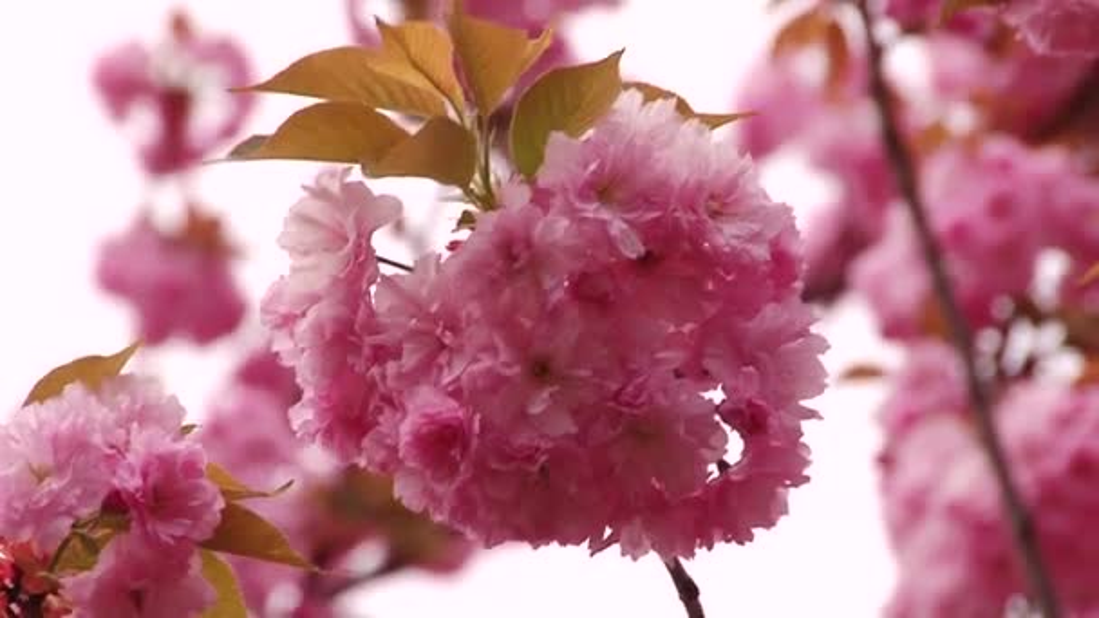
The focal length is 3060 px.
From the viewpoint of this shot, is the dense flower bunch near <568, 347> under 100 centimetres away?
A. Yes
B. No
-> A.
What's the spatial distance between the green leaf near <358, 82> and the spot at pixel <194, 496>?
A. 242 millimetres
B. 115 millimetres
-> B.
